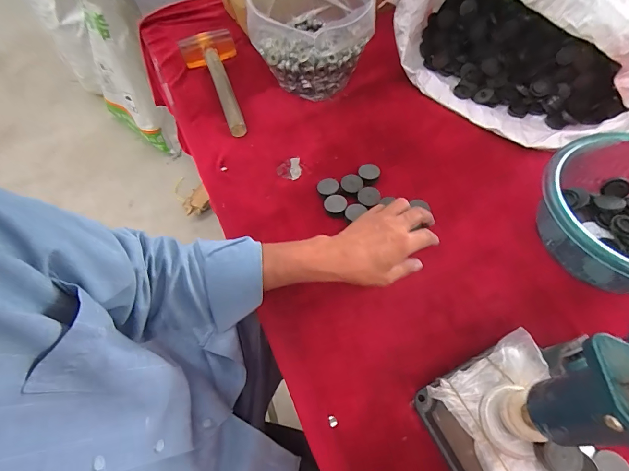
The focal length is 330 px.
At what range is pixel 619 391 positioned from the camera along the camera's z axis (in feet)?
0.573

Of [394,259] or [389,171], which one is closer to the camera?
[394,259]

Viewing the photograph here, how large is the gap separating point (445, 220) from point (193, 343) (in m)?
0.429

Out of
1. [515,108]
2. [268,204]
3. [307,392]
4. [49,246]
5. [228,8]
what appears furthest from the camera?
[228,8]

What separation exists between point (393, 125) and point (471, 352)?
14.77 inches

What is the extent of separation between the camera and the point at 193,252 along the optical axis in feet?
1.249

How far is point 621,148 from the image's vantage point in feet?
1.494

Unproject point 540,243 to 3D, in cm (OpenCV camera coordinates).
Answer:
(30.9, 1.1, 45.7)

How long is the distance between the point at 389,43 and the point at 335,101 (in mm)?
152

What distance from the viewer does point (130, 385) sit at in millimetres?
293

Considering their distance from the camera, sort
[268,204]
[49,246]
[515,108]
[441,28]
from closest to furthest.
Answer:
[49,246], [268,204], [515,108], [441,28]

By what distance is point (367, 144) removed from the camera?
0.549 m

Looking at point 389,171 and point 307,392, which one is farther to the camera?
point 389,171

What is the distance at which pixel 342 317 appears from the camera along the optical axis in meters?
0.414

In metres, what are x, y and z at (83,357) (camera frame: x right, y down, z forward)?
(-0.174, 0.092, 0.251)

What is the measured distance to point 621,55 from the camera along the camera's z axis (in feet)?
1.461

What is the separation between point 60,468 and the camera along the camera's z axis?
24.6cm

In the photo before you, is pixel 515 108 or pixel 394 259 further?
pixel 515 108

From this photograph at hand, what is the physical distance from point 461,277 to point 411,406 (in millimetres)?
174

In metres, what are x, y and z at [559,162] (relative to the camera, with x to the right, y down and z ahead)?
(0.304, -0.091, 0.413)

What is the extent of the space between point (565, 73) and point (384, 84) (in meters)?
0.308

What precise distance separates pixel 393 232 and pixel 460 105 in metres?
0.347

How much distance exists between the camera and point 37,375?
0.759 feet
